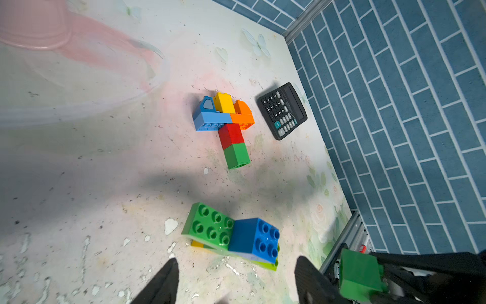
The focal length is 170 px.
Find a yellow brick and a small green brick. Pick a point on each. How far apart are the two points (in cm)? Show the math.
Yellow brick: pixel (223, 101), depth ≈ 32.4 cm
Small green brick: pixel (237, 156), depth ≈ 31.0 cm
Difference across the image ≈ 10.2 cm
Depth difference = 32.4 - 31.0 = 1.4 cm
Distance = √(difference across the image² + depth difference²) = √(10.2² + 1.4²) = 10.3 cm
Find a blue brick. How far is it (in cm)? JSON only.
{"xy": [427, 49], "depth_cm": 47.0}
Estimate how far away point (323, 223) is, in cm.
49.3
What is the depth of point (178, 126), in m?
0.290
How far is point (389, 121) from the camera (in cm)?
55.4
